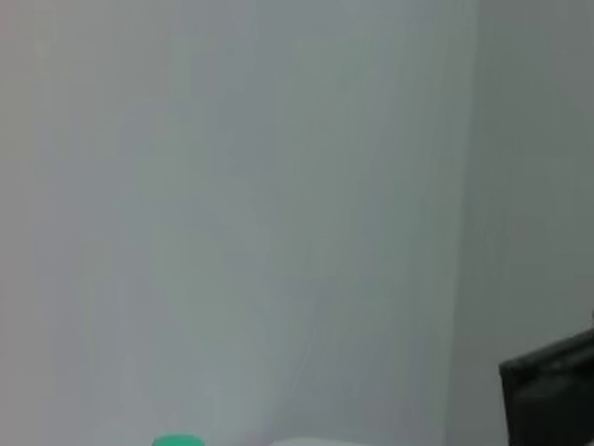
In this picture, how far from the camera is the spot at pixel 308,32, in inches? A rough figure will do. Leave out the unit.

32

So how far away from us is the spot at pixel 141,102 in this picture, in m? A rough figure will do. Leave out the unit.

0.63

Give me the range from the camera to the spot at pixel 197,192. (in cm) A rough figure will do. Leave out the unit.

68

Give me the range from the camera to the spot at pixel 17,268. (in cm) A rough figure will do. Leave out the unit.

55

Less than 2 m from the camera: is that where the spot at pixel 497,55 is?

yes

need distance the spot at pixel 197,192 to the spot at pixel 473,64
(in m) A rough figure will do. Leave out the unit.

0.55

